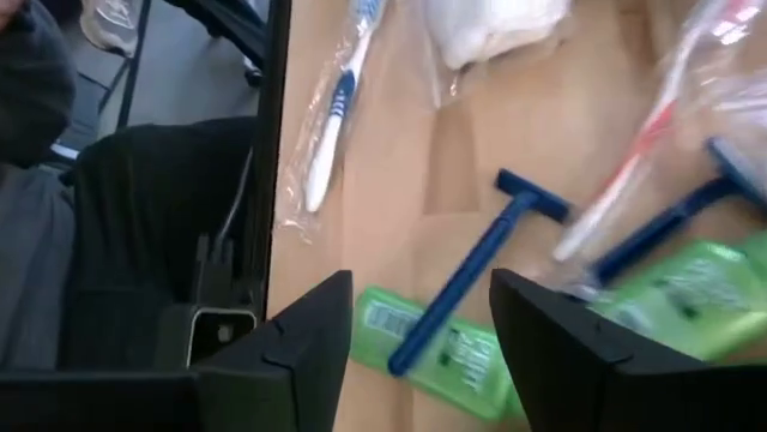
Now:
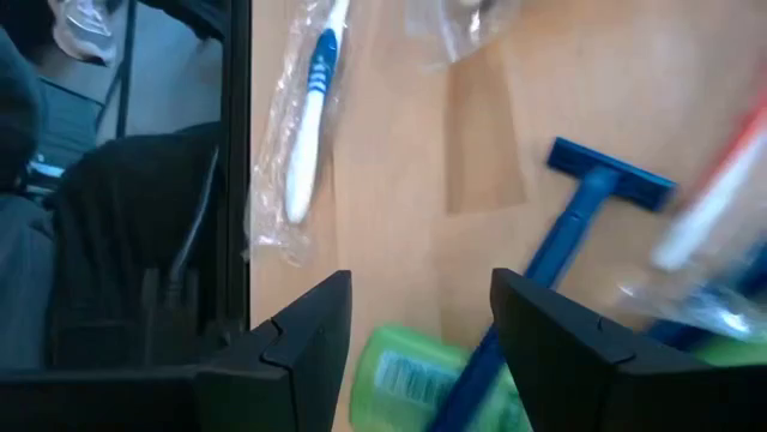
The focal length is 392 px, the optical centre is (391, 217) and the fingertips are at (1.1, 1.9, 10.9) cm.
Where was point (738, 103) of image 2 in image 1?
[619, 155]
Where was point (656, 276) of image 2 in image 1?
[554, 265]
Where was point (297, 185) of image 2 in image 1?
[316, 185]
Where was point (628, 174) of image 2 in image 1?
[544, 198]
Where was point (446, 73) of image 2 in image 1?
[432, 115]
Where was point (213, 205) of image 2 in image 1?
[247, 192]
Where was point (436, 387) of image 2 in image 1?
[404, 324]
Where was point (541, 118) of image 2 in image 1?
[494, 153]
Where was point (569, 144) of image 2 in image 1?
[509, 174]
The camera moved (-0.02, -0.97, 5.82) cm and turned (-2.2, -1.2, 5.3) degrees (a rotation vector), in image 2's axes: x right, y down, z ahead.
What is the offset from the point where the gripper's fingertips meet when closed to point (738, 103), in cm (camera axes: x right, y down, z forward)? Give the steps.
Match in image 1: (619, 155)
Lens distortion: small
With the camera's turn undone = (619, 155) rotated by (2.2, 1.2, -5.3) degrees = (624, 117)
Parallax in x = 624 - 738 = -114 px
Pixels from centre = 624 - 391 = 233 px
Depth = (focal length * move right - pixels from centre * move ahead) / parallax = (392 * (-0.02) - 233 * 5.82) / (-114) = (-7.84 - 1356.06) / (-114) = -1363.9 / (-114) = 12.0 cm
Right of the camera: about 10.8 cm
Down from the camera: about -3.5 cm
From the fingertips = (right, down, depth) - fingertips = (10.8, -3.5, 12.0) - (1.1, 1.9, 10.9) = (9.7, -5.4, 1.1) cm
Between the fingers? no
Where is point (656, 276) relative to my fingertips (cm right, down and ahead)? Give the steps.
Match in image 1: (554, 265)
Lens distortion: small
With the camera's turn undone = (554, 265) rotated by (2.2, 1.2, -5.3) degrees = (566, 234)
Parallax in x = 566 - 656 = -90 px
Pixels from centre = 566 - 391 = 175 px
Depth = (focal length * move right - pixels from centre * move ahead) / parallax = (392 * (-0.02) - 175 * 5.82) / (-90) = (-7.84 - 1018.5) / (-90) = -1026.34 / (-90) = 11.4 cm
Right of the camera = (x - centre x) * depth / focal length = (656 - 391) * 11.4 / 392 = 7.7 cm
Down from the camera = (y - centre y) * depth / focal length = (276 - 217) * 11.4 / 392 = 1.7 cm
From the fingertips = (right, down, depth) - fingertips = (7.7, 1.7, 11.4) - (1.1, 1.9, 10.9) = (6.6, -0.2, 0.5) cm
Between the fingers? no
